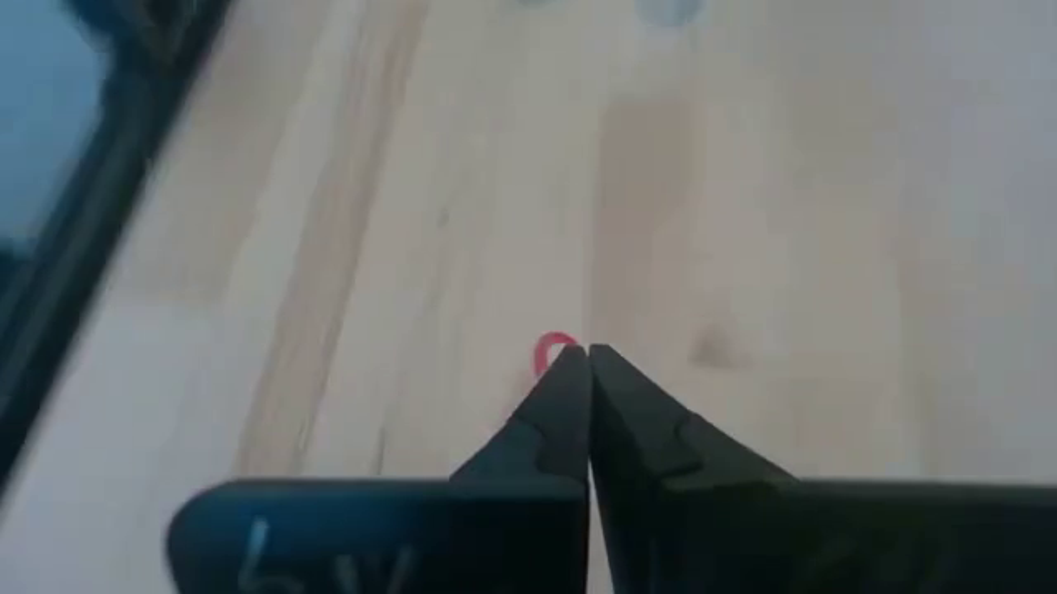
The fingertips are 8.9 cm off the tabletop.
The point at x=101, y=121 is 0.0 cm above the tabletop.
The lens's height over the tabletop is 19.7 cm.
